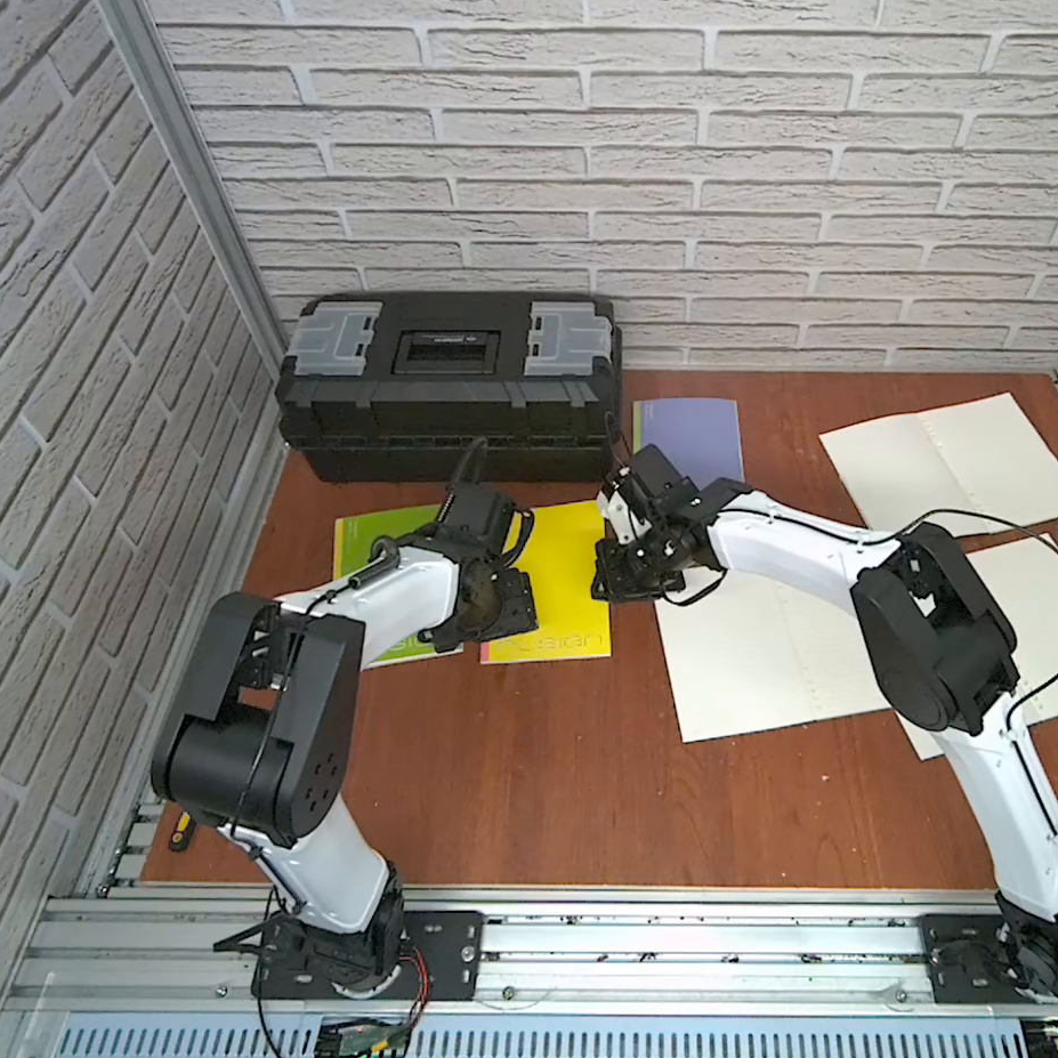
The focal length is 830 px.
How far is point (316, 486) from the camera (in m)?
1.09
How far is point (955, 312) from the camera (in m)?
1.19
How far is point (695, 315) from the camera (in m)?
1.20
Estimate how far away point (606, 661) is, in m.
0.95
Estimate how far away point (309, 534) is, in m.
1.05
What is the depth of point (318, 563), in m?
1.02
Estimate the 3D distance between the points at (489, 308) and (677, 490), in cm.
39.1
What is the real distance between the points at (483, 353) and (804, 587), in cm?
51.3
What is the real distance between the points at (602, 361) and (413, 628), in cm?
46.0
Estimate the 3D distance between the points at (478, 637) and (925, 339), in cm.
78.8
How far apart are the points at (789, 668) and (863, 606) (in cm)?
38.7
